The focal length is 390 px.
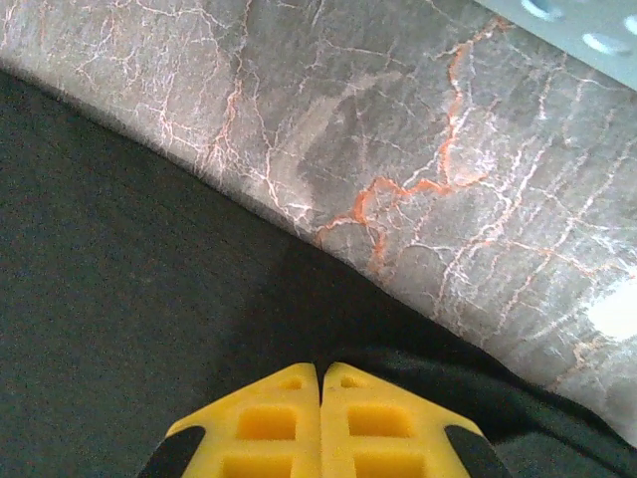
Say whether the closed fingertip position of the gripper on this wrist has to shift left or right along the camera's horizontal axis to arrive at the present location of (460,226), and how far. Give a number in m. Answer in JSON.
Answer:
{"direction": "right", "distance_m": 0.041}

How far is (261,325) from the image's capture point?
133mm

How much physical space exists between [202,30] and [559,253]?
12.5 cm

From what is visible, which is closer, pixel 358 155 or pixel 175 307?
pixel 358 155

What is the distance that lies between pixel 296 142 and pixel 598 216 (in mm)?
90

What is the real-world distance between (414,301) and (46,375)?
0.470 ft

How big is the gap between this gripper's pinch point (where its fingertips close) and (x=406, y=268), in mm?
47

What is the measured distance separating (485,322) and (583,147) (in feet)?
0.191

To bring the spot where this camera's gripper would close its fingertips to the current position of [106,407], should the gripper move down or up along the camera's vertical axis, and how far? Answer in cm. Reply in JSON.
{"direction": "down", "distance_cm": 3.1}

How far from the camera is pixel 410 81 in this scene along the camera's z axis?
108mm

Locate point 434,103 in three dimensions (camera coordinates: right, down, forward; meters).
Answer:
(0.031, -0.037, 0.109)

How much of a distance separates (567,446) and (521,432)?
0.049ft

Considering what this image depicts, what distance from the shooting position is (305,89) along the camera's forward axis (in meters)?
0.114

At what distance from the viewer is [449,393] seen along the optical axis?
0.121 metres

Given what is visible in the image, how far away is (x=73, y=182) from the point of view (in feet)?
0.435

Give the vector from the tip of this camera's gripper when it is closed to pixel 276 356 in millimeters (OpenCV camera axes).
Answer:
(-16, 6, 41)

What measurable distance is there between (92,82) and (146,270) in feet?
0.210

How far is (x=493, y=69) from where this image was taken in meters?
0.104

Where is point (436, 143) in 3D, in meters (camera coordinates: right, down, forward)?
(0.033, -0.026, 0.112)

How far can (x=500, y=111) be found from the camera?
10.7cm

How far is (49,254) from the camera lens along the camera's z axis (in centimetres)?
14.0

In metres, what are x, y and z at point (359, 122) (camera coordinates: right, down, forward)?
(0.011, -0.033, 0.114)

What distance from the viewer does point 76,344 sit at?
14.6 cm

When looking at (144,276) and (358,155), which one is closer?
(358,155)
